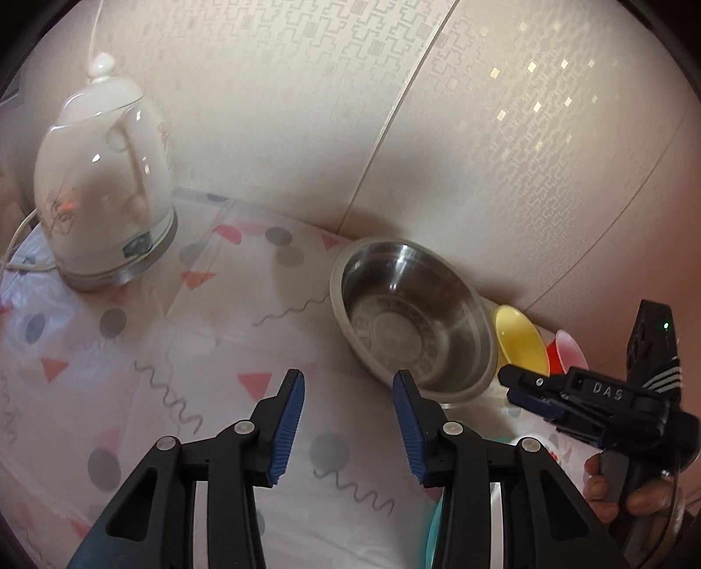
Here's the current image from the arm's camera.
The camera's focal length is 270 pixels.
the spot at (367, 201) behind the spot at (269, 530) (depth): 6.7 inches
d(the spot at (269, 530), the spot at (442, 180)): 14.2 inches
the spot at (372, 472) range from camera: 6.9 inches
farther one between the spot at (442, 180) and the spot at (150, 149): the spot at (442, 180)
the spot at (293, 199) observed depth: 11.6 inches
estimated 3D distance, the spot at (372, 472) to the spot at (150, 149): 10.4 inches
